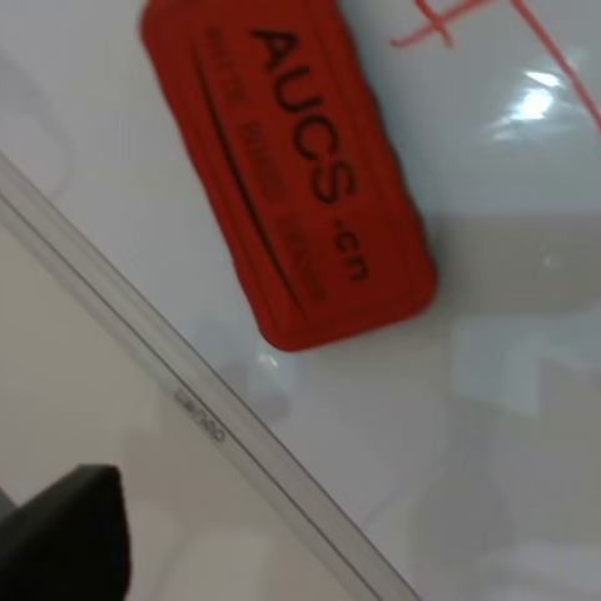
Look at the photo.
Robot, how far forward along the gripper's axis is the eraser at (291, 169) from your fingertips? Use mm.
123 mm.
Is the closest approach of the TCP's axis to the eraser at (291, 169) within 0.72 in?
No.
